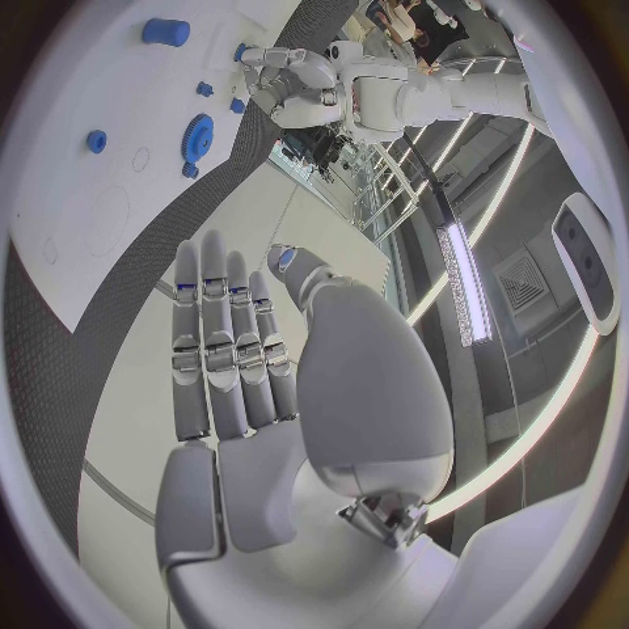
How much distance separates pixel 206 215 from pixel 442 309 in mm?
2583

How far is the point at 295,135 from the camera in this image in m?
1.415

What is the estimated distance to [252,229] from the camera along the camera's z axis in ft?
4.256

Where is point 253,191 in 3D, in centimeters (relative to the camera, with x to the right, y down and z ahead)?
(-43.4, -77.7, 124.2)

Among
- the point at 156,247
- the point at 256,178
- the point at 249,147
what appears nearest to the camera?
the point at 156,247

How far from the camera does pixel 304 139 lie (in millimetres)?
1440

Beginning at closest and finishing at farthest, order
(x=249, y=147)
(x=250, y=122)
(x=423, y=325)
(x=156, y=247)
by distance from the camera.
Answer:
(x=156, y=247) → (x=250, y=122) → (x=249, y=147) → (x=423, y=325)

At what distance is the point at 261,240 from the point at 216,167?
1.059 metres

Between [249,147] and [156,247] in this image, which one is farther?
[249,147]

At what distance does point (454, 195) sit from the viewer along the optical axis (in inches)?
97.82

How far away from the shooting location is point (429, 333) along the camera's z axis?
2.058m

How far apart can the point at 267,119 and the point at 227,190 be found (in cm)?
20.3

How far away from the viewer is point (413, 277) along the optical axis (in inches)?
97.78

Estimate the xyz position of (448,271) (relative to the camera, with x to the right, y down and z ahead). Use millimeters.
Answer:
(501, -122, 511)

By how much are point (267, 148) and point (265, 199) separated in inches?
30.00

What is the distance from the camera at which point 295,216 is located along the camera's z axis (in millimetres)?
1336

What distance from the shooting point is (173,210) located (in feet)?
0.794

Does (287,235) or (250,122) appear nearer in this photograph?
(250,122)

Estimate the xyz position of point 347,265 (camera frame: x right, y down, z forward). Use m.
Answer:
(0.335, -0.335, 1.468)

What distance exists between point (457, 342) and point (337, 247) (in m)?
1.744

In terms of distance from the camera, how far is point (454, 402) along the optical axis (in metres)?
1.667

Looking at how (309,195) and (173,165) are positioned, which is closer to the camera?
(173,165)

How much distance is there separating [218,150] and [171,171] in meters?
0.133
